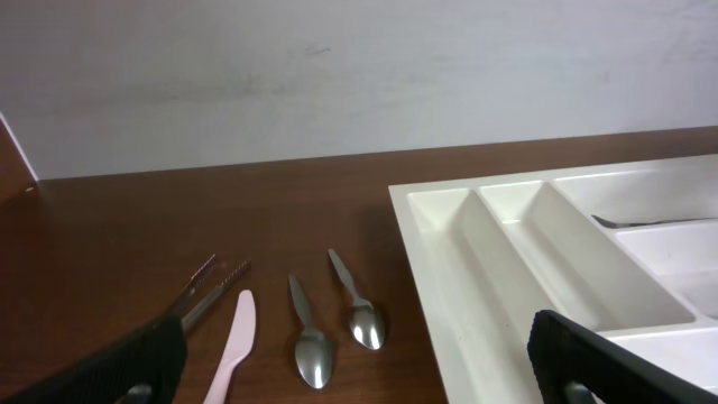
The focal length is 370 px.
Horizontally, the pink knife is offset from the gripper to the left.
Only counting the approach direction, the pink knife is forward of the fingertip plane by 14.9 centimetres.
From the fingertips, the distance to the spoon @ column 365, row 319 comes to 21.3 centimetres.
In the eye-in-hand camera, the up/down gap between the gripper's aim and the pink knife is 16.4 centimetres down.
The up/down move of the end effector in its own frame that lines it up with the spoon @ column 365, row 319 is 14.5 centimetres down.
